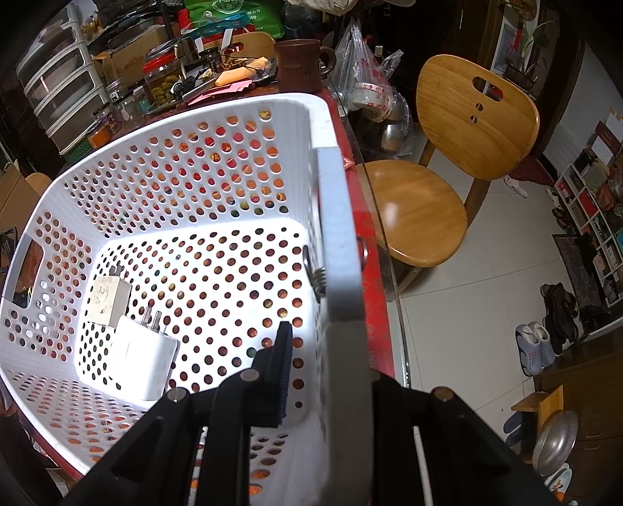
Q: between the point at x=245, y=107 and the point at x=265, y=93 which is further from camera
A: the point at x=265, y=93
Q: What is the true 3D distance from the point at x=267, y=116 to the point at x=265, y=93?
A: 37.8 cm
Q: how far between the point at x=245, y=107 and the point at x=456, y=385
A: 110.2 cm
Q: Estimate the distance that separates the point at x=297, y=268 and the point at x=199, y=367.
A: 11.7 cm
